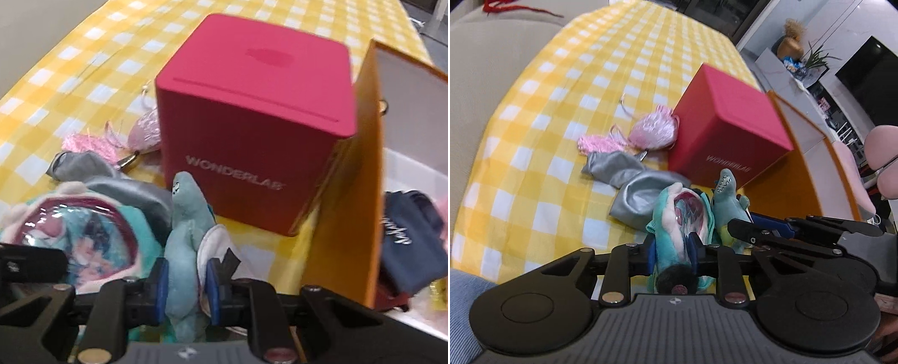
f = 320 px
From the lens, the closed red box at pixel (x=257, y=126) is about 168 mm away.
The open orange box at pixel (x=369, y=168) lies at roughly 154 mm from the camera.
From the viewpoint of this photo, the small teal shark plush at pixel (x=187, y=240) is 158 mm away.
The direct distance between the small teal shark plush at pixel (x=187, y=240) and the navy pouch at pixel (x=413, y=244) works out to 172 mm.
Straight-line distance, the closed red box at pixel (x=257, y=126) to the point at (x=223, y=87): 28 mm.
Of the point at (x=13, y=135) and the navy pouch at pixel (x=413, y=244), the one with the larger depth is the point at (x=13, y=135).
